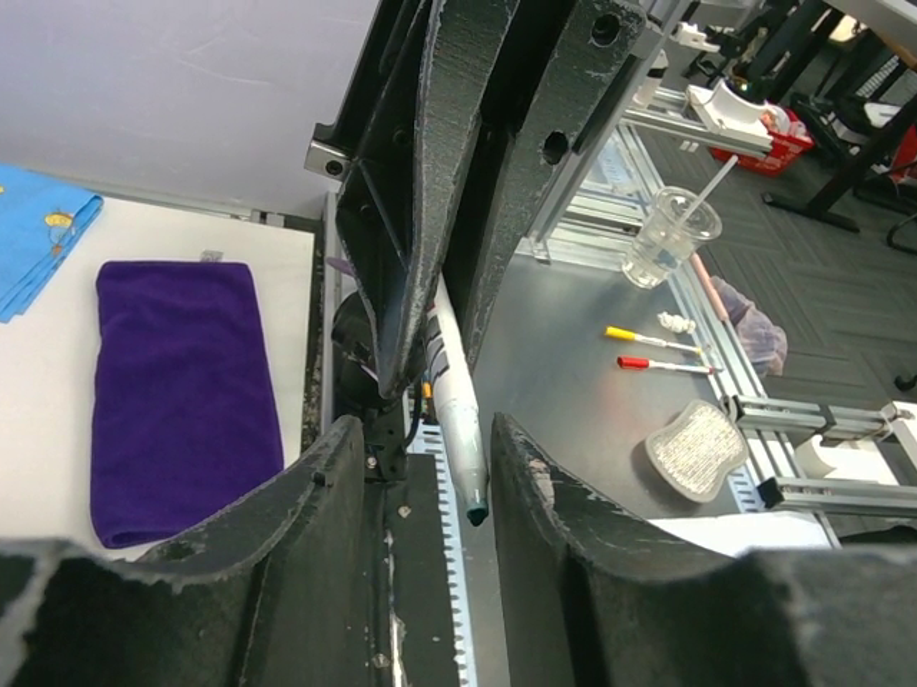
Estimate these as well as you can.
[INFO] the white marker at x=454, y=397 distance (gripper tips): 1.2 cm.
